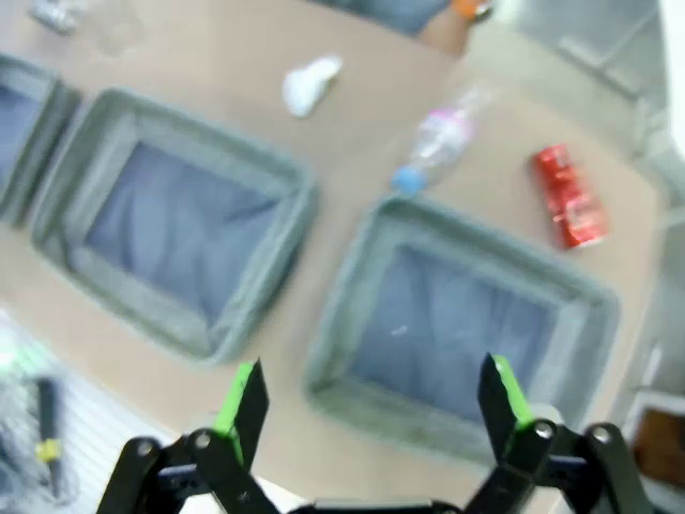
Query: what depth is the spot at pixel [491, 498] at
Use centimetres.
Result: about 7.1 cm
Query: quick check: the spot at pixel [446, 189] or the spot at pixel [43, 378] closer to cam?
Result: the spot at pixel [446, 189]
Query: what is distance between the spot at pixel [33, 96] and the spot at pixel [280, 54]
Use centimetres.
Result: about 40.4 cm
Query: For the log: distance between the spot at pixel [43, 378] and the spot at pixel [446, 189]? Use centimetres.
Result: about 71.7 cm
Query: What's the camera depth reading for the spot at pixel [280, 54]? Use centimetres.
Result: about 45.8 cm
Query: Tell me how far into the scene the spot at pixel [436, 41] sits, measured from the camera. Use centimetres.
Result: about 50.3 cm
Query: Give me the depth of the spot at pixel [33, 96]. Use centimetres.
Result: about 43.4 cm
